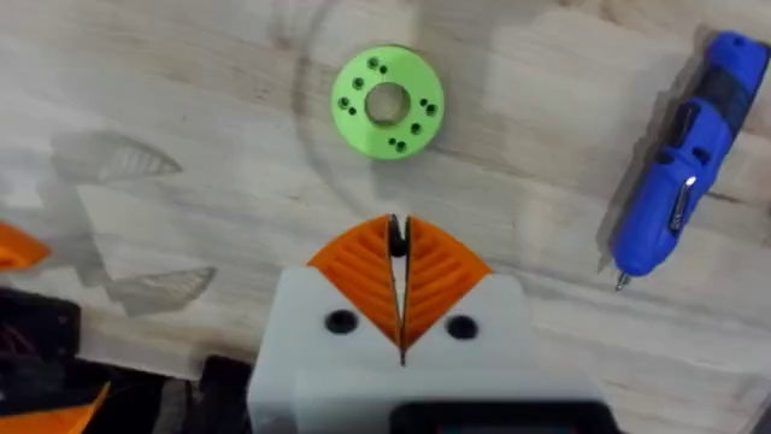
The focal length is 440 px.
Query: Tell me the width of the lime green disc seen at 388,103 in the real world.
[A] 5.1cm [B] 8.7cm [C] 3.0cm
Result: B
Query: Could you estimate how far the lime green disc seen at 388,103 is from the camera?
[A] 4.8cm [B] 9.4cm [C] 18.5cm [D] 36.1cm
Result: D
